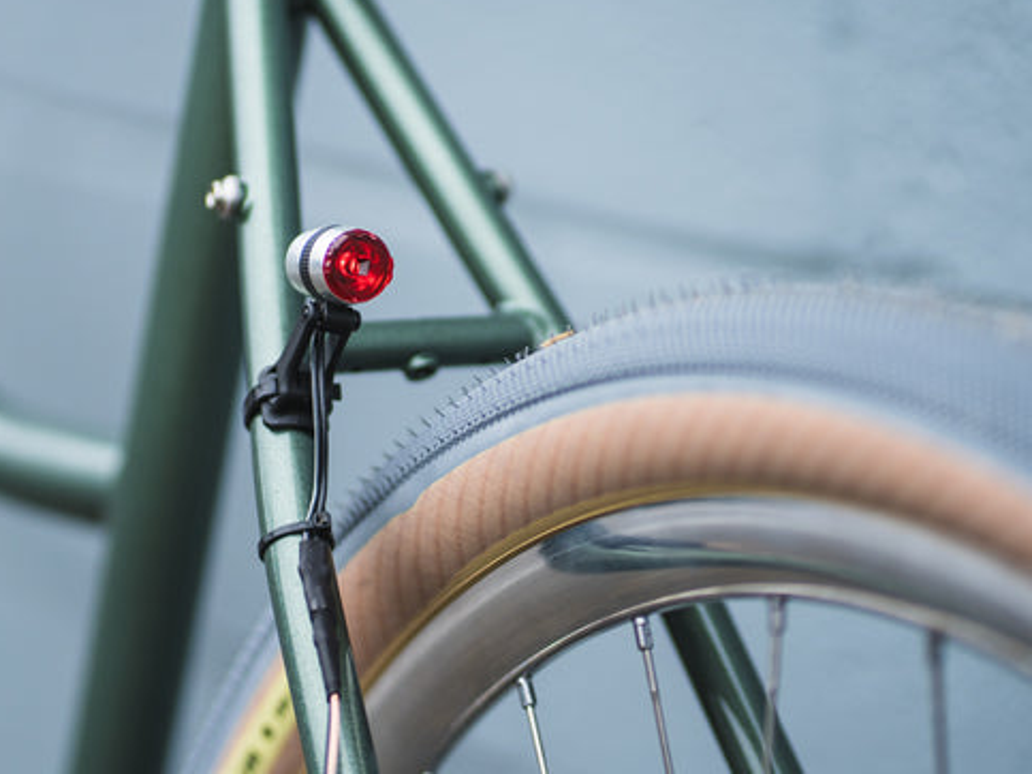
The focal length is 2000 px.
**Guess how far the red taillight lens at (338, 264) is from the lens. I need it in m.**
0.558 metres

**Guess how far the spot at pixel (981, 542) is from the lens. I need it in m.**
0.441 metres

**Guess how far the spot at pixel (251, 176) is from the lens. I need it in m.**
0.641 metres

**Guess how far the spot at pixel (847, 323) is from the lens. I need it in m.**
0.472 metres

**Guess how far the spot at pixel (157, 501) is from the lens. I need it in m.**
0.744 metres

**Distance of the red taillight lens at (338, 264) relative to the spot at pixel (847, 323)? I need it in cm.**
15.1 centimetres

